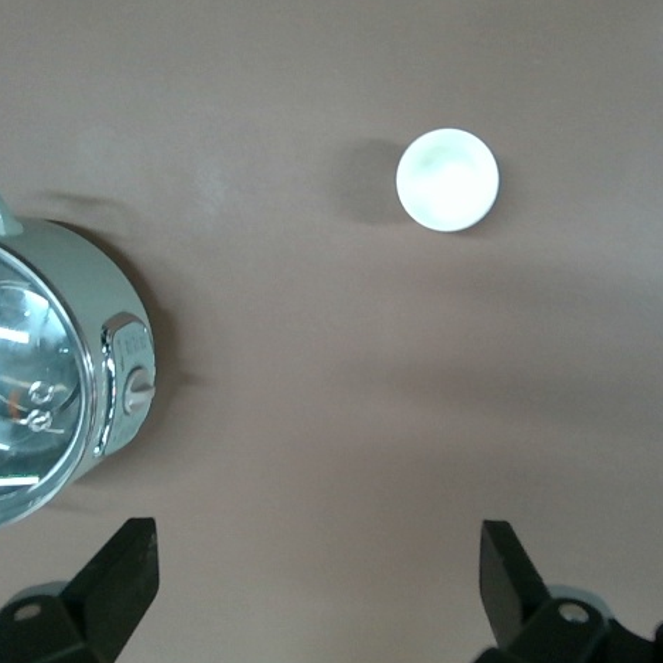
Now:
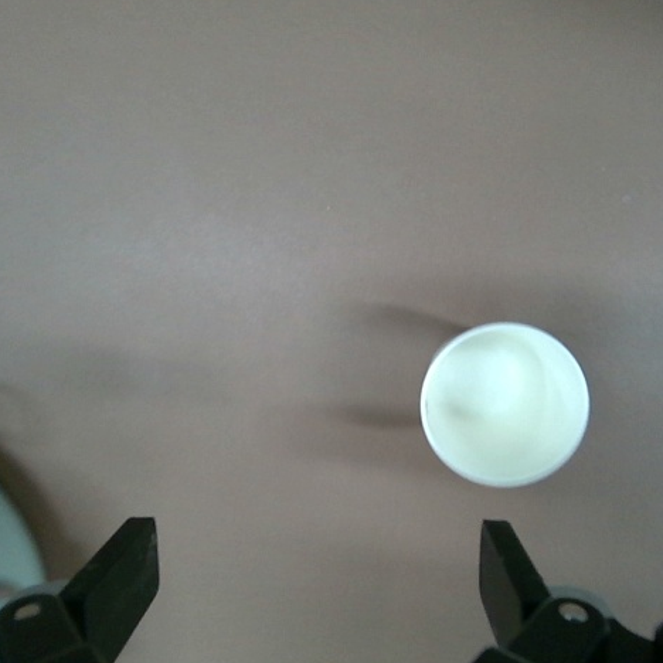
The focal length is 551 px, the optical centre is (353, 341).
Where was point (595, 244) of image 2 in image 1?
[516, 94]
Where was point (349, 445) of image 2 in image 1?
[352, 237]
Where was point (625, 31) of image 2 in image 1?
out of view
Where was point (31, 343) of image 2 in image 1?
[133, 171]
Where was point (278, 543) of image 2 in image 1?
[305, 307]
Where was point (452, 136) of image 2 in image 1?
[420, 19]
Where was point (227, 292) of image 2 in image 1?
[268, 132]
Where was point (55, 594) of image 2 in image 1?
on the gripper
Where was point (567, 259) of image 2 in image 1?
[497, 106]
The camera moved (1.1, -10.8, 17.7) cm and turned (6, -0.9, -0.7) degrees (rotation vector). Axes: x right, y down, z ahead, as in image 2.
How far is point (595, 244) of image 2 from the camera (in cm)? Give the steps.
In image 1: (516, 94)
Lens distortion: small
With the camera's turn undone = (516, 94) rotated by (-6, 0.9, 0.7) degrees = (521, 161)
Disparity in y = 161 - 244 = -83 px
Pixels from centre = 161 - 341 = -180 px
Depth = (focal length * move down - pixels from centre * move ahead) / disparity = (551 * (-10.8) - (-180) * 17.7) / (-83) = (-5950.8 - (-3186)) / (-83) = -2764.8 / (-83) = 33.3 cm
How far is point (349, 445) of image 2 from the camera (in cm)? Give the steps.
In image 1: (352, 237)
Lens distortion: small
With the camera's turn undone = (352, 237) rotated by (-6, 0.9, 0.7) degrees = (362, 296)
Disparity in y = 296 - 445 = -149 px
Pixels from centre = 296 - 341 = -45 px
Depth = (focal length * move down - pixels from centre * move ahead) / disparity = (551 * (-10.8) - (-45) * 17.7) / (-149) = (-5950.8 - (-796.5)) / (-149) = -5154.3 / (-149) = 34.6 cm
